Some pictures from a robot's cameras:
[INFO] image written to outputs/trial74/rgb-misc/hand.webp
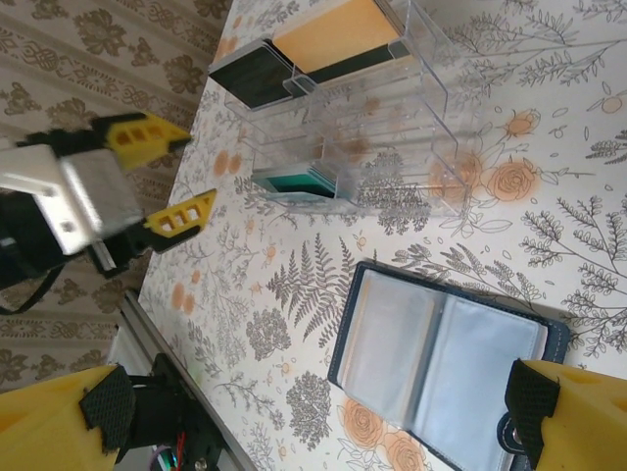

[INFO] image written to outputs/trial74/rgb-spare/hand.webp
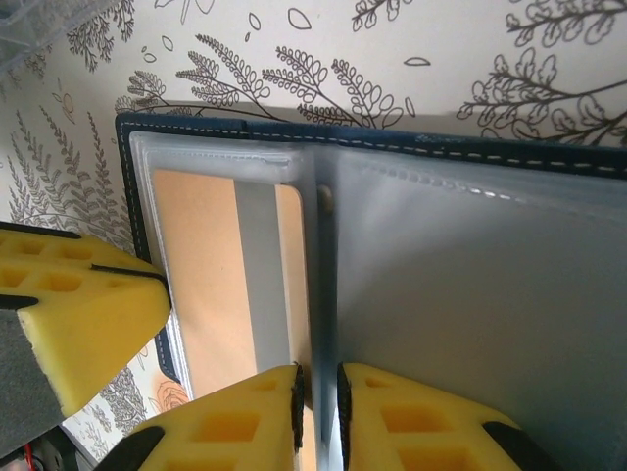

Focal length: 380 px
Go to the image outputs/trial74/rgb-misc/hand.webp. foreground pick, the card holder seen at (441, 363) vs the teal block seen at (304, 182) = card holder
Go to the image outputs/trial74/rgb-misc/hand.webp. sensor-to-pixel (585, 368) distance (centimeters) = 20.0
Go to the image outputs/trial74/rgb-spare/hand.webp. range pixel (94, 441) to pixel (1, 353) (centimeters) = 21.2
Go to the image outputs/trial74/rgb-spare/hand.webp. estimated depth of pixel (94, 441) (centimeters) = 25.6
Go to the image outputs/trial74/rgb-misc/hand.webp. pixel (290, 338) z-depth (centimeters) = 36.8
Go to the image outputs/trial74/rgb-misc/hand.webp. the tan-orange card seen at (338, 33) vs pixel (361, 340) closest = tan-orange card seen at (338, 33)
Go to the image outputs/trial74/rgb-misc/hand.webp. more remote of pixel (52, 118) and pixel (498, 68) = pixel (52, 118)
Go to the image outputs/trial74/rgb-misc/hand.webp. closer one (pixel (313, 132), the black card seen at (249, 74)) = black card seen at (249, 74)
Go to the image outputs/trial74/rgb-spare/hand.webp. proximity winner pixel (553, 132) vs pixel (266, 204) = pixel (553, 132)
